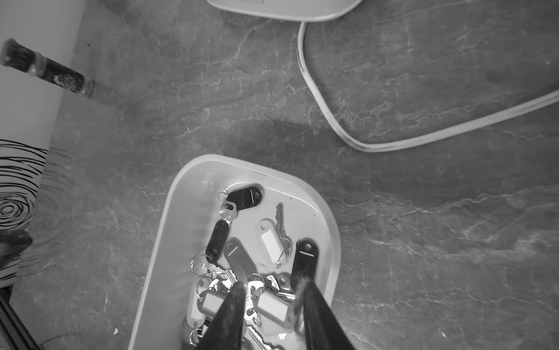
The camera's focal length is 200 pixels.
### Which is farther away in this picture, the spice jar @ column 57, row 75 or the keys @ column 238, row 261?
The spice jar

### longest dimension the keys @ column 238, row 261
0.042 m

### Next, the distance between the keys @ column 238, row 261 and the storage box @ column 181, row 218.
0.075 m

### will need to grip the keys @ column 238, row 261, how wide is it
0.024 m

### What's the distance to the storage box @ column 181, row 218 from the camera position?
0.205 m

